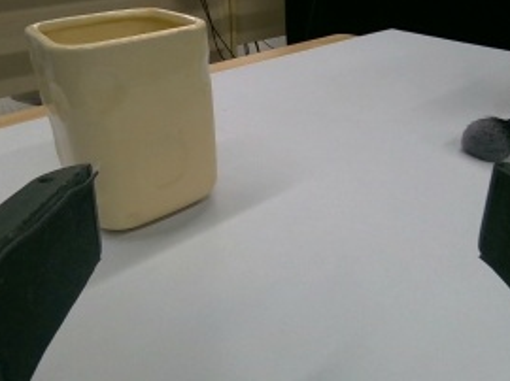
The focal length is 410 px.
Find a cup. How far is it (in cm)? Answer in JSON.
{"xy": [119, 59], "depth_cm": 19.1}
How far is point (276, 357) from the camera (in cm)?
16.6
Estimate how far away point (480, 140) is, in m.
0.295
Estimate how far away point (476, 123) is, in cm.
29.9
